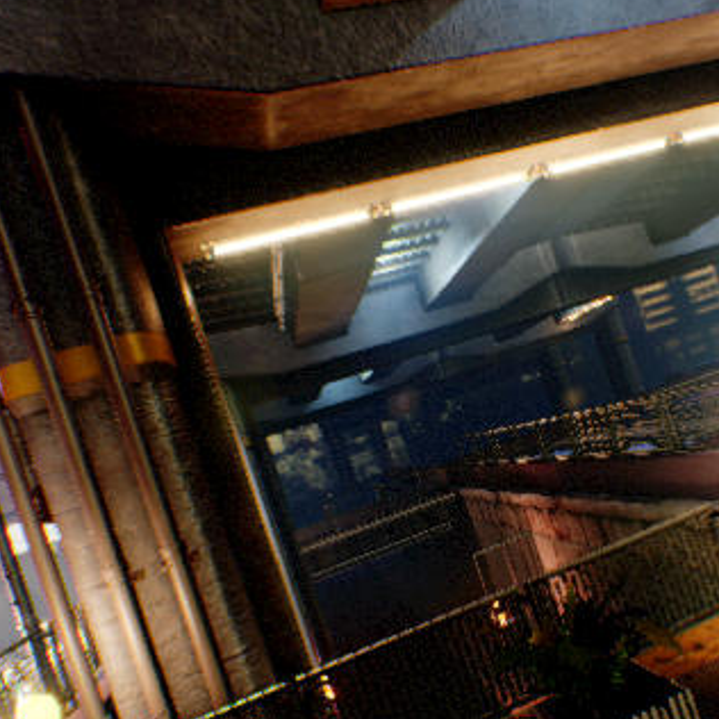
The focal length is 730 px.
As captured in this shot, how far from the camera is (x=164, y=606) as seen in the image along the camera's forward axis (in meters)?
7.75

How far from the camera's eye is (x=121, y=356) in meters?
7.82

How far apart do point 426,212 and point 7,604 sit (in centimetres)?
3019

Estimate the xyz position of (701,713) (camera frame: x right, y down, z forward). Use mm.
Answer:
(2884, 2995, 5562)

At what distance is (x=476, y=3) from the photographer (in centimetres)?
840

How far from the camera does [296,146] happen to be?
9401mm

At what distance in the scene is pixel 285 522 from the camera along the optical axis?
30.2 meters

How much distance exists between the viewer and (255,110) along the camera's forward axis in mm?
8350

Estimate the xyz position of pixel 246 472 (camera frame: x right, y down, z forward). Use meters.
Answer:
(-1.22, 1.33, 8.80)

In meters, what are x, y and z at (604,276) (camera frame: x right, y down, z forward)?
(11.64, -3.92, 33.07)

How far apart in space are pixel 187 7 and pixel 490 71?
331cm

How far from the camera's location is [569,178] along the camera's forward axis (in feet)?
56.9

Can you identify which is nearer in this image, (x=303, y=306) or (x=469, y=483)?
(x=303, y=306)

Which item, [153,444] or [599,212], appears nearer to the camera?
[153,444]

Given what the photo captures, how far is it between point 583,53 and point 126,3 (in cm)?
509

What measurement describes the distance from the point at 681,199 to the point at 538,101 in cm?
2211

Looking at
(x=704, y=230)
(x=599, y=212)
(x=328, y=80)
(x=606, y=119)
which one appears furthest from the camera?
(x=704, y=230)

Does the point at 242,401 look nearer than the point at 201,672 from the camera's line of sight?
No

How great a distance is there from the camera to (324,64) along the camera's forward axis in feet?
26.6

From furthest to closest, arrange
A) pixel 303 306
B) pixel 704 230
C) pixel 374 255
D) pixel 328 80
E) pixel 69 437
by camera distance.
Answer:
pixel 704 230 > pixel 303 306 > pixel 374 255 > pixel 328 80 > pixel 69 437

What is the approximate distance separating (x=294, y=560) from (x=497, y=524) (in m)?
8.41

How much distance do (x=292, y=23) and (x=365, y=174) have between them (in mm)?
1946

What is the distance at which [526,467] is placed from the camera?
22.3 meters
